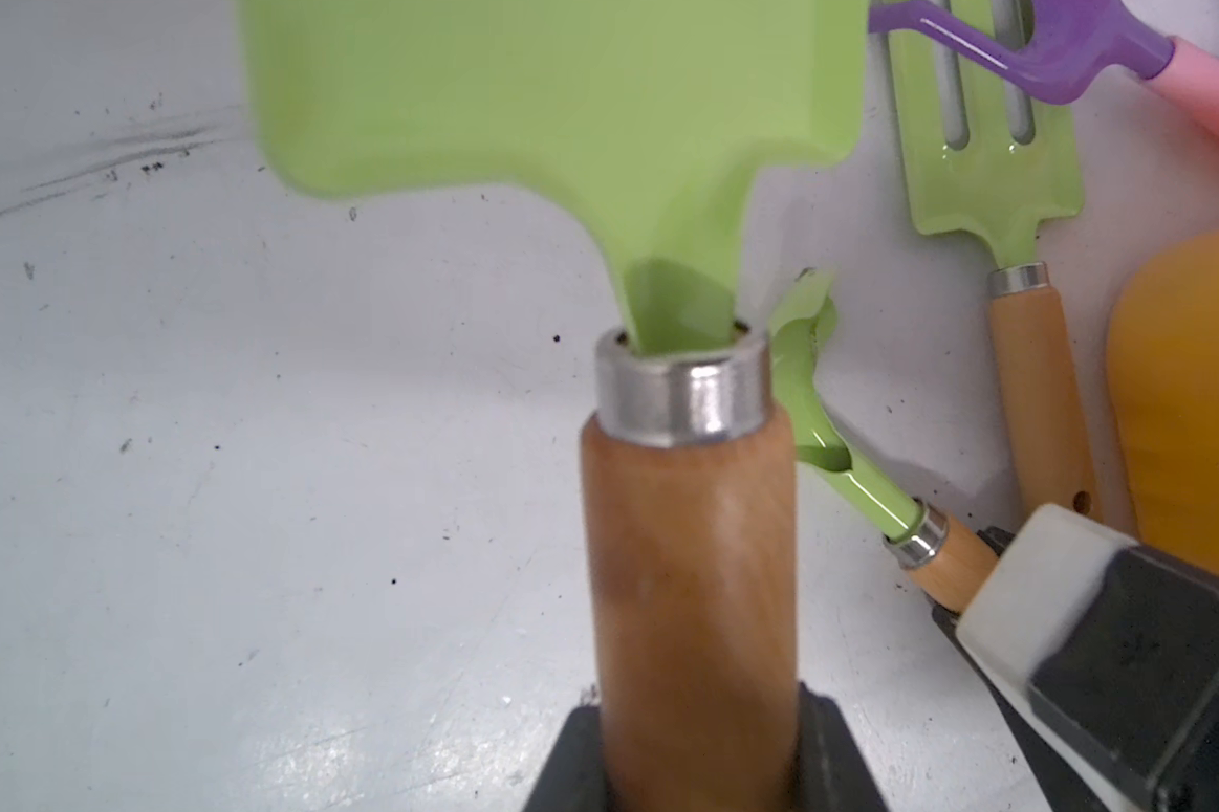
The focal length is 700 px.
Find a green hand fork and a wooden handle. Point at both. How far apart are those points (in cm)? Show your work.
Green hand fork: at (996, 185), depth ≈ 23.6 cm
Wooden handle: at (695, 508), depth ≈ 6.6 cm
Gap across the image ≈ 11.8 cm
Depth gap = 23.6 − 6.6 = 17.0 cm
Distance = √(gap across the image² + depth gap²) = √(11.8² + 17.0²) = 20.7 cm
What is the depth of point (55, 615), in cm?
16.9
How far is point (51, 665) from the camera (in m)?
0.169
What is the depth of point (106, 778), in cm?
17.2
